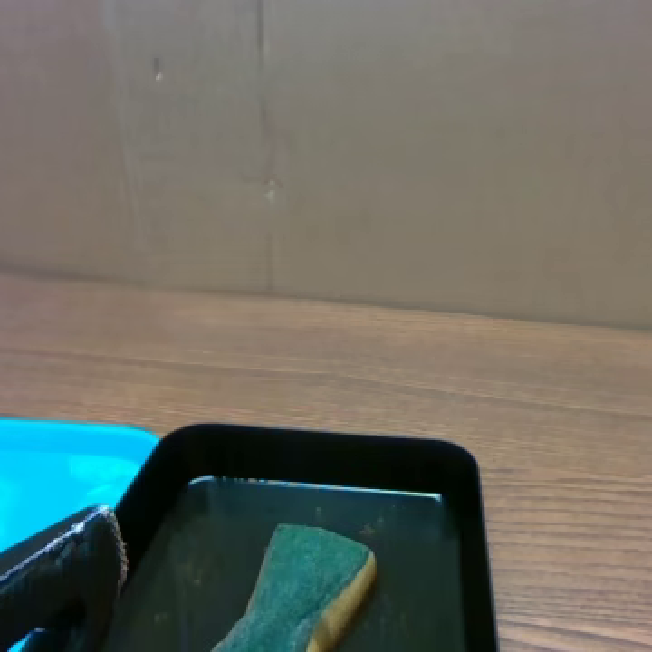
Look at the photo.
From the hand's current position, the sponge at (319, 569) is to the left.
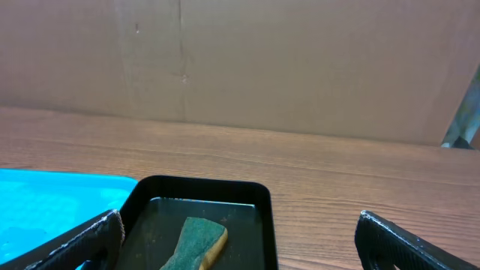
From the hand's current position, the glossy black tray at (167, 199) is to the left.
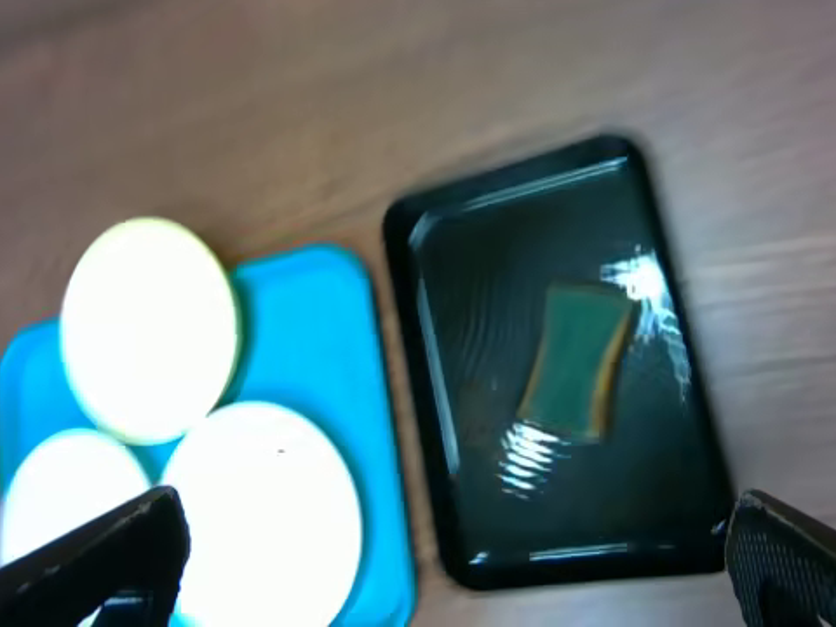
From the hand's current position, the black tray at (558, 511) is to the right.
